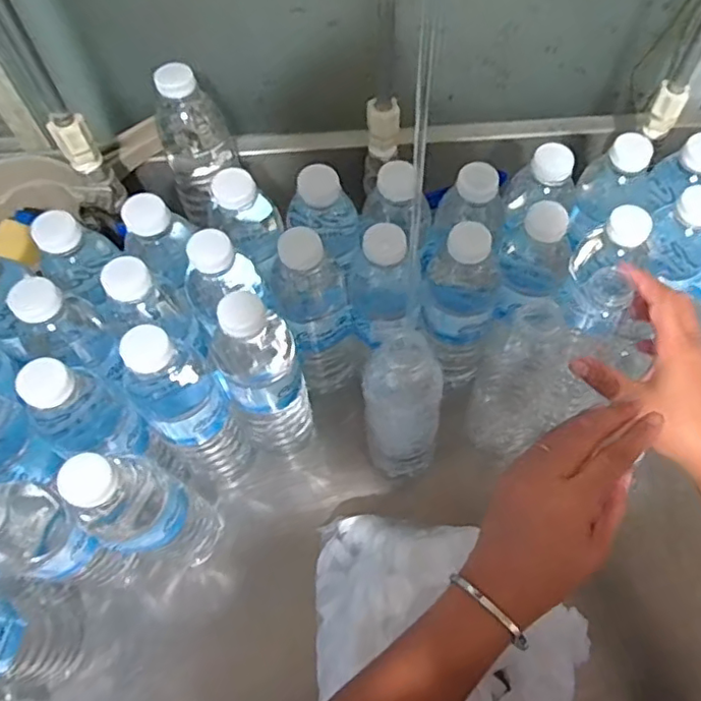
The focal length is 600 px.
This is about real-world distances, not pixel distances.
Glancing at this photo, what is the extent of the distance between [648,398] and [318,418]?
307mm

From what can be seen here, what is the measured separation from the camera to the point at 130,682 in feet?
1.60

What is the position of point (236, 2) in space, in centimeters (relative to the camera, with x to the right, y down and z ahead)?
(-10.9, -33.9, 63.2)

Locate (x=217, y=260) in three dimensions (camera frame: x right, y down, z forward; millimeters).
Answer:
(-92, -61, 437)

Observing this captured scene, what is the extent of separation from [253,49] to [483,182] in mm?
332

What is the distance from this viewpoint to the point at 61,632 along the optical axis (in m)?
0.48

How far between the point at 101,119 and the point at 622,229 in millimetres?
550

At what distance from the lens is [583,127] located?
62.7 cm

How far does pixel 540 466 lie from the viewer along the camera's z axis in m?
0.34

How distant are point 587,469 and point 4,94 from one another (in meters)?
0.67

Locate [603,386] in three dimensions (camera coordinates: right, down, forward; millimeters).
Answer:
(182, 26, 414)

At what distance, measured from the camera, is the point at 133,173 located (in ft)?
2.09

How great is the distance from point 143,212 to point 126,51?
279mm

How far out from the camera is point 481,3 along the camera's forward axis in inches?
23.95

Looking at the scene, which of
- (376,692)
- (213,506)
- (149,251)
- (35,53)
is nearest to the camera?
(376,692)

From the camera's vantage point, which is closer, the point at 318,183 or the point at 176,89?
the point at 318,183

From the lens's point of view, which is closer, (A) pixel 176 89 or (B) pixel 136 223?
(B) pixel 136 223

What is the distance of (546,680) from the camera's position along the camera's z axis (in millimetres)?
416

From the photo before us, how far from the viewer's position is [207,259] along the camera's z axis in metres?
0.43

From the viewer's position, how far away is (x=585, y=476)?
0.33 meters

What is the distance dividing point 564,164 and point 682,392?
200 mm

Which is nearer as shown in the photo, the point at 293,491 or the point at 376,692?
the point at 376,692

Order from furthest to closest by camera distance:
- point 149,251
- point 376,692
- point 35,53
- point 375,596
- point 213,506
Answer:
point 35,53 → point 213,506 → point 149,251 → point 375,596 → point 376,692
